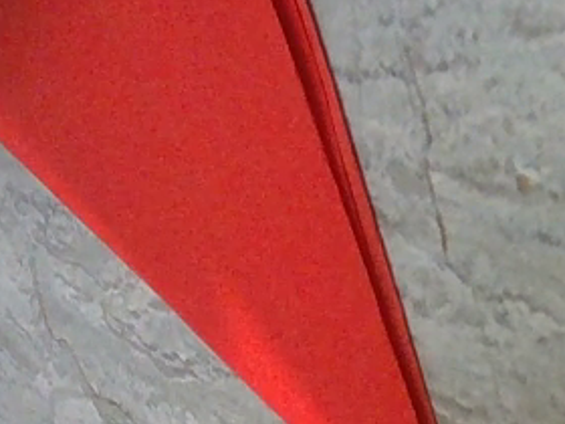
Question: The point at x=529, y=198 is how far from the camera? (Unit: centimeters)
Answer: 7.0 cm

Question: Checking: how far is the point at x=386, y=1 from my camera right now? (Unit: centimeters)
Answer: 7.8 cm

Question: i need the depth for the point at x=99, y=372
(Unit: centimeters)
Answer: 15.7 cm

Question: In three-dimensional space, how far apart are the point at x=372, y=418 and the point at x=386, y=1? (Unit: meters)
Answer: 0.048 m

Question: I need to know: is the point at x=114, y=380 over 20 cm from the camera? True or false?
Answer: False

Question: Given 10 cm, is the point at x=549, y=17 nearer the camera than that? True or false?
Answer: True

